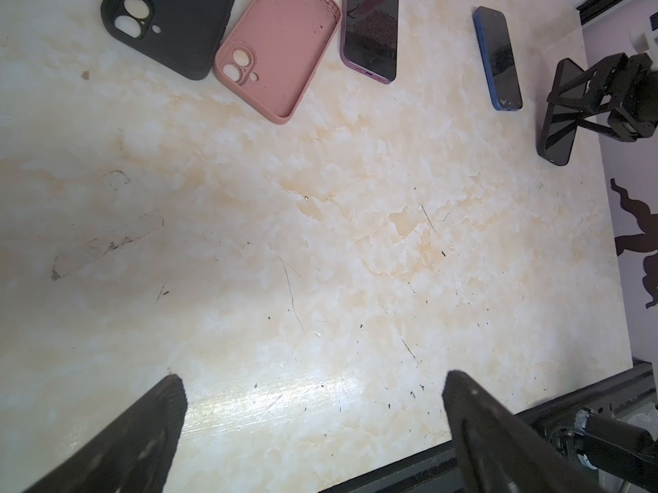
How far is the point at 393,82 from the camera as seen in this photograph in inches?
12.59

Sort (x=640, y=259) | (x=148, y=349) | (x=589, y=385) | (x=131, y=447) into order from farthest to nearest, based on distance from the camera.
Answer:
(x=640, y=259), (x=589, y=385), (x=148, y=349), (x=131, y=447)

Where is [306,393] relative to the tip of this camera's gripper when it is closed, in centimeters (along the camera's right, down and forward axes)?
(-1.3, 6.7, 13.8)

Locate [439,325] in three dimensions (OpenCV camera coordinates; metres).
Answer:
(0.121, 0.081, 0.317)

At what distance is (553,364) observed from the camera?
0.422 metres

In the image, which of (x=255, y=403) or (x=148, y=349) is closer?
(x=148, y=349)

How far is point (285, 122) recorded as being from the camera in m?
0.241

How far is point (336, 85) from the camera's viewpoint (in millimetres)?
279

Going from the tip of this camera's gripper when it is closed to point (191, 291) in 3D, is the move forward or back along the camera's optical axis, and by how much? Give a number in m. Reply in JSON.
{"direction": "forward", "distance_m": 0.101}

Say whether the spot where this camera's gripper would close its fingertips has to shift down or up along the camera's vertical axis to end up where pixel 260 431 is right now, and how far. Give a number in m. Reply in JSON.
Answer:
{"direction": "down", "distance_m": 0.085}

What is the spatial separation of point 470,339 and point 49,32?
0.456 m

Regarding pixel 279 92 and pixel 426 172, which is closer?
pixel 279 92

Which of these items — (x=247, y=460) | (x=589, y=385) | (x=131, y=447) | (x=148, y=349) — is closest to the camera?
(x=131, y=447)

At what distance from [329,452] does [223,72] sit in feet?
1.009

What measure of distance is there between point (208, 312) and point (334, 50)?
0.882 feet

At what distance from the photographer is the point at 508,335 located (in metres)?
0.377

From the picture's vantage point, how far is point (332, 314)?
253 mm

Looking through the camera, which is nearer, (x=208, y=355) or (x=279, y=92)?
(x=208, y=355)

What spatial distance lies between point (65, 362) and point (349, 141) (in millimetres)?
274

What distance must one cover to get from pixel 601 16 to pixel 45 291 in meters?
1.033

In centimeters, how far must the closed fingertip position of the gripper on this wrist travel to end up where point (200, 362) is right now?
13.6

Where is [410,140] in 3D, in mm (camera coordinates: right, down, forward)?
(93, -116, 323)

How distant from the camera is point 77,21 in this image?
17.4 centimetres

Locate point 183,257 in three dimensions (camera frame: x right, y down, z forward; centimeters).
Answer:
(-10.7, 0.7, 19.6)

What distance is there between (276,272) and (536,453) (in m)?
0.189

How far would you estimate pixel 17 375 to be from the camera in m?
0.150

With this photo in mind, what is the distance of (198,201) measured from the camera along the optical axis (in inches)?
8.04
